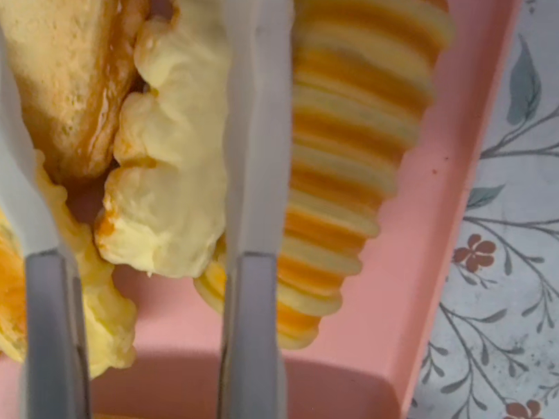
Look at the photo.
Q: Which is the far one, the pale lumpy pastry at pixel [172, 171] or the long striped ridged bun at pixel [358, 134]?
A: the long striped ridged bun
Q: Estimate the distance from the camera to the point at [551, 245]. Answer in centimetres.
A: around 24cm
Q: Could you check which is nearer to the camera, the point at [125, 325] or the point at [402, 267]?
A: the point at [125, 325]
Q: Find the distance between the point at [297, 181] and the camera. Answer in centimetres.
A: around 18cm
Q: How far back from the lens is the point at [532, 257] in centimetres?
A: around 24cm
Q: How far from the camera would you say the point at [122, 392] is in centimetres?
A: around 22cm
